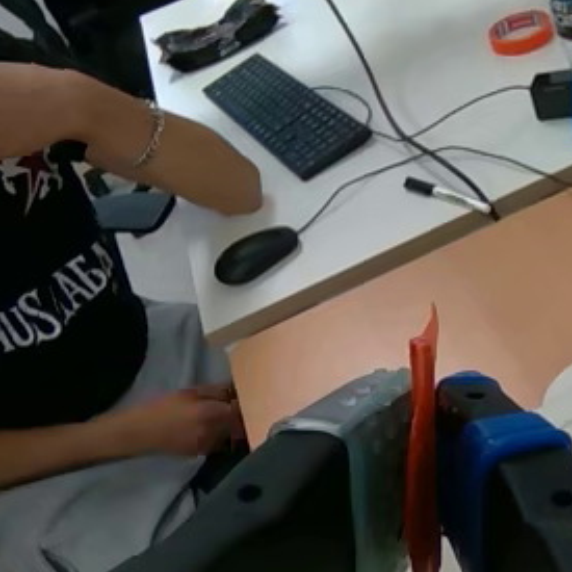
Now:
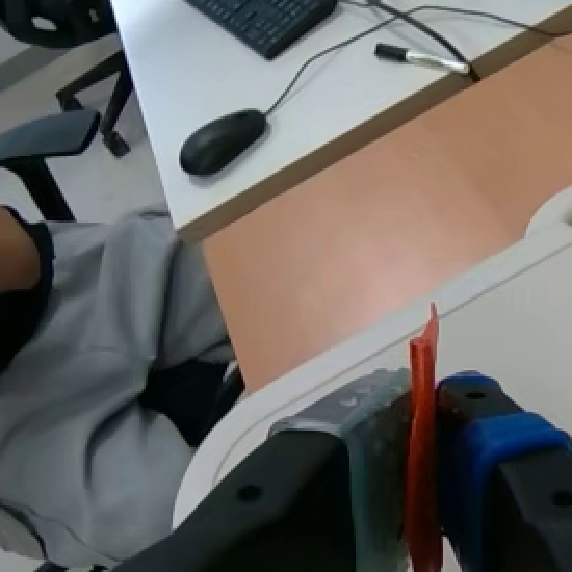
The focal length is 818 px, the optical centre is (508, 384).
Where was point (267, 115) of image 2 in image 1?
[299, 233]
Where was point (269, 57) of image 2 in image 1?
[304, 178]
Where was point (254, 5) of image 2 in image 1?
[294, 128]
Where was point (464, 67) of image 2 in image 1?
[486, 207]
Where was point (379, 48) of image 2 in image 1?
[408, 181]
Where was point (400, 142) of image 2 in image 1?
[422, 271]
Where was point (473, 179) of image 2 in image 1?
[488, 313]
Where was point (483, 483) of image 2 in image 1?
on the gripper
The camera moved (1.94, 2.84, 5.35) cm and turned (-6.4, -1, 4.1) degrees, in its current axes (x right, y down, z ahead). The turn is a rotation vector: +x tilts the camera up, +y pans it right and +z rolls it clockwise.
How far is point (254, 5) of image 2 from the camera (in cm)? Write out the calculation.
Same point in image 1: (294, 128)
Lens distortion: too large to triangulate
Depth ≈ 104.4 cm
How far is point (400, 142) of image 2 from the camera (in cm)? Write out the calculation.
Same point in image 1: (422, 271)
Lens distortion: small
Corrected for the turn = (422, 271) rotated by (6.4, 1, -4.1) degrees = (423, 183)
Parallax in y = 183 - 142 = 41 px
Pixels from centre = 183 - 384 = -201 px
Depth = (focal length · move down - pixels from centre · move ahead) / parallax = (818 · 2.84 - (-201) · 5.35) / 41 = (2323.12 - (-1075.35)) / 41 = 3398.47 / 41 = 82.9 cm
